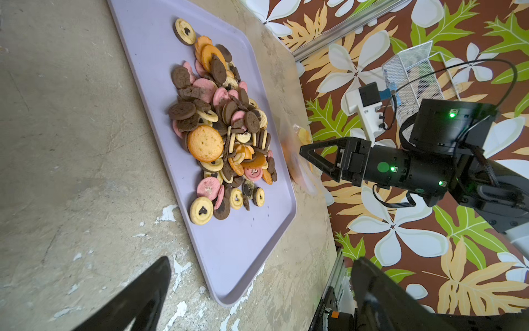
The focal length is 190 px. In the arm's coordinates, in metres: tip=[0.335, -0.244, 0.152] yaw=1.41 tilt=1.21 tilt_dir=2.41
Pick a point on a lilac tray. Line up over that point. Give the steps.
Lilac tray: at (234, 244)
Where the gripper would land: (138, 264)
Error right in the image ≈ 0.119 m
Error up in the image ≈ 0.020 m
Image right, in the arm's axes = (cos(yaw), sin(yaw)) = (cos(1.41), sin(1.41)) = (0.160, 0.987)
Image up, in the arm's axes = (-sin(yaw), cos(yaw)) = (-0.987, 0.160)
Move = error right * image right + error up * image up = 0.119 * (0.160, 0.987) + 0.020 * (-0.987, 0.160) = (-0.001, 0.121) m
Goal = tip + move = (0.335, -0.244) + (-0.001, 0.121) = (0.334, -0.123) m
Distance to move = sqrt((-0.001)^2 + 0.121^2) = 0.121 m
Lined up before the move (within 0.02 m)? 0.121 >= 0.02, so no
